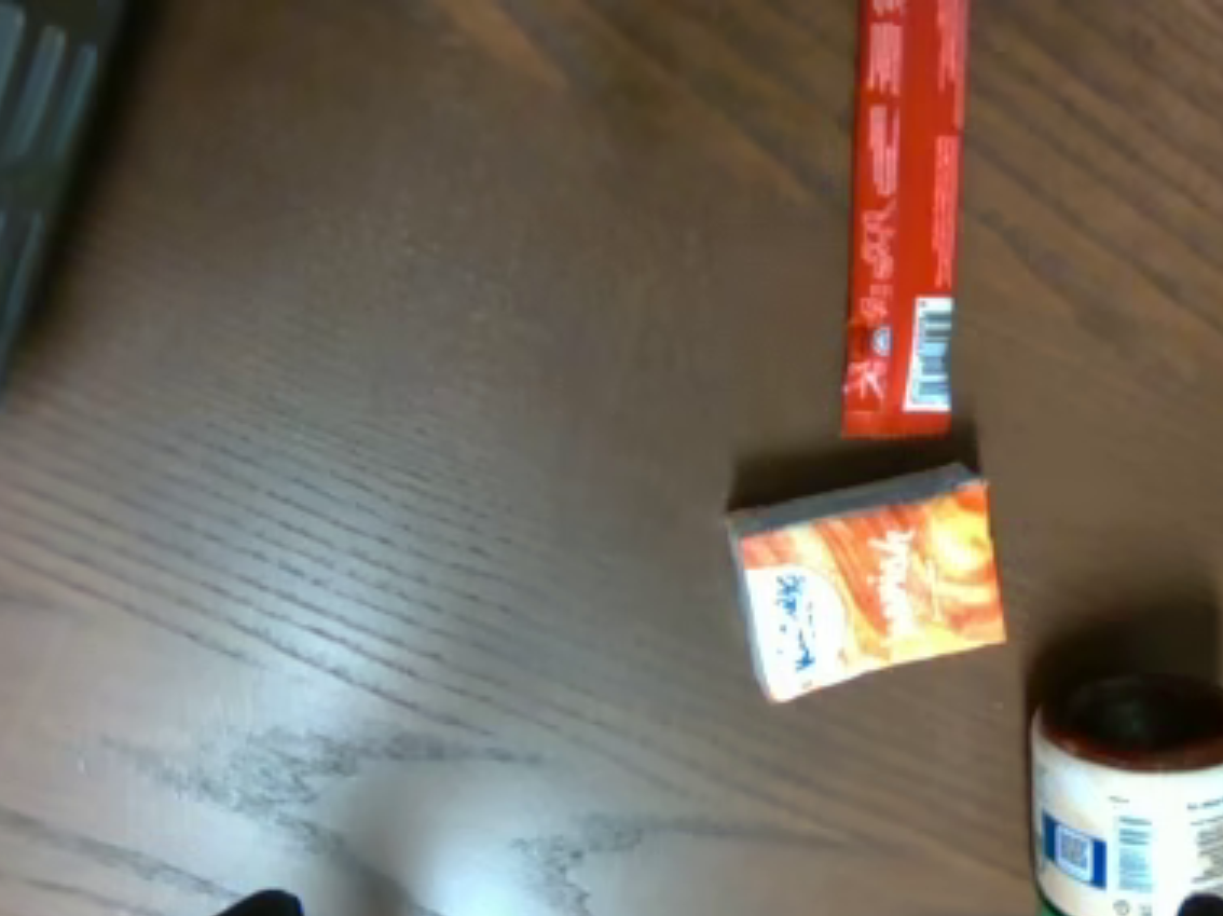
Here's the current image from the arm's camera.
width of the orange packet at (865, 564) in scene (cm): 5.1
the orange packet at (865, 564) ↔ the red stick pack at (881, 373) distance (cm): 5.6
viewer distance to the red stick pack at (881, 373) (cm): 30.1
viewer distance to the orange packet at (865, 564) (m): 0.293
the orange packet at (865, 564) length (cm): 7.2
